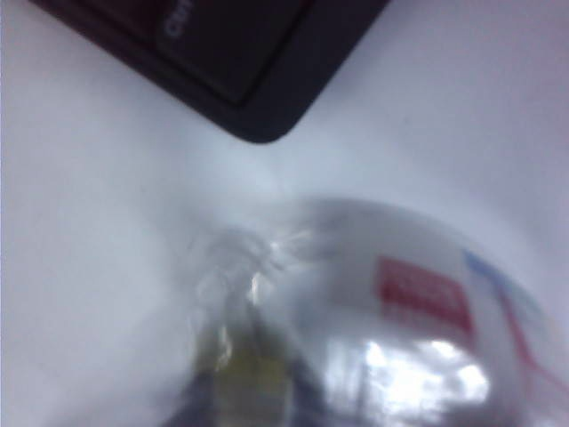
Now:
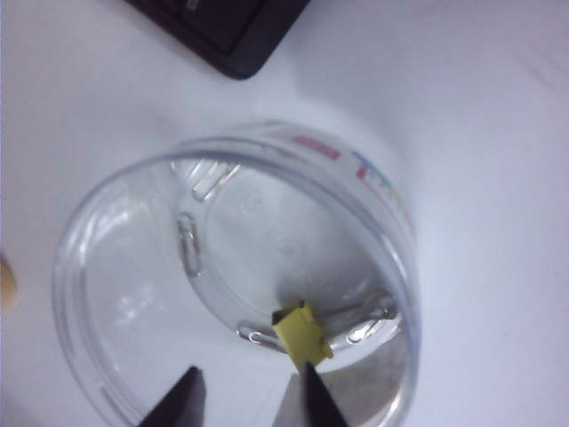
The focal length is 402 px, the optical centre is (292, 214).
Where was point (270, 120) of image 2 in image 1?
[313, 198]
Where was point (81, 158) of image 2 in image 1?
[40, 244]
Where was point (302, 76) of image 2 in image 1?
[366, 131]
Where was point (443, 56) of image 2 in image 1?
out of view
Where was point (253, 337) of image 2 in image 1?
out of view
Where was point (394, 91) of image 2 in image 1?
[531, 155]
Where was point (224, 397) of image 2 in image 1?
out of view
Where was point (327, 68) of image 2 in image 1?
[410, 119]
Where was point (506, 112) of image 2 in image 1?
out of view
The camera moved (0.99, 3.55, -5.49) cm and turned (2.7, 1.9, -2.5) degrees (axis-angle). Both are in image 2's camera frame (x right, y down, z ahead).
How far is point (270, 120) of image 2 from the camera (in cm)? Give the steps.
Match in image 1: (313, 198)
Lens distortion: small
Corrected for the turn = (313, 198) rotated by (-2.7, -1.9, 2.5) degrees = (300, 218)
Disparity in y = 218 - 120 = 98 px
Pixels from centre = 218 - 214 = 4 px
Depth = (focal length * move down - pixels from centre * move ahead) / disparity = (402 * 3.55 - 4 * (-5.49)) / 98 = (1427.1 - (-21.96)) / 98 = 1449.06 / 98 = 14.8 cm
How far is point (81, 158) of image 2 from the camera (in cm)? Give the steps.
Match in image 1: (40, 244)
Lens distortion: small
Corrected for the turn = (40, 244) rotated by (-2.7, -1.9, 2.5) degrees = (18, 252)
Disparity in y = 252 - 158 = 94 px
Pixels from centre = 252 - 214 = 38 px
Depth = (focal length * move down - pixels from centre * move ahead) / disparity = (402 * 3.55 - 38 * (-5.49)) / 94 = (1427.1 - (-208.62)) / 94 = 1635.72 / 94 = 17.4 cm
